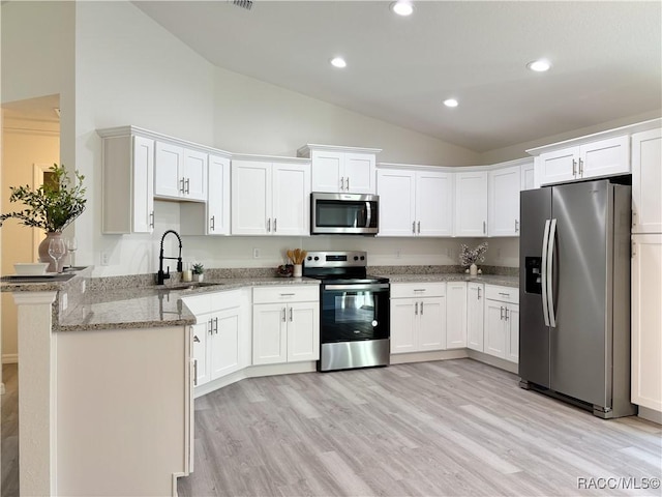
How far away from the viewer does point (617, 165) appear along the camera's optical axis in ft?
11.8

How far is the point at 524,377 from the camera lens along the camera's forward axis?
4172 mm

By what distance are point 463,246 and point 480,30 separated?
304 centimetres

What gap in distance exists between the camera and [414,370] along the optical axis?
16.1ft

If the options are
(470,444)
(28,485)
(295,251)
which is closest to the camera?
(28,485)

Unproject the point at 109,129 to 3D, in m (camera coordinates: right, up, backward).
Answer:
(-1.75, 0.93, -3.58)

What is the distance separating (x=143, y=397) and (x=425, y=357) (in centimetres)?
371

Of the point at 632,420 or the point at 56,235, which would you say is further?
the point at 632,420

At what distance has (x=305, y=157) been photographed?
511 cm

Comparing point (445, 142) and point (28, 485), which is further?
point (445, 142)

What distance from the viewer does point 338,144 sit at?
5.48m

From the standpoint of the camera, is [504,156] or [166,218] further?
[504,156]

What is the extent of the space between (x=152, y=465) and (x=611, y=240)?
3.49 m

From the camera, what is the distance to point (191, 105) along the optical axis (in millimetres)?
4633

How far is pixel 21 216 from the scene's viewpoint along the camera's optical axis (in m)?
2.34

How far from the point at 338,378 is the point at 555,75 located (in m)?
3.35

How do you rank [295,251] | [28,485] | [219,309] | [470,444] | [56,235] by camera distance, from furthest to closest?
[295,251]
[219,309]
[470,444]
[56,235]
[28,485]

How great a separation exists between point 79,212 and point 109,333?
733 mm

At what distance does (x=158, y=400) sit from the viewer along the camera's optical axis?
227cm

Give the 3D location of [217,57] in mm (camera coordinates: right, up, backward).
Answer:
(-1164, 1962, -4668)

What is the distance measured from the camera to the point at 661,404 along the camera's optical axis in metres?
3.32

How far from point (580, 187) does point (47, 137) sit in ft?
17.8

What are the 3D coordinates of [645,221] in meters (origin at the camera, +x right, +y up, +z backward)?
(2.39, 0.21, -3.44)
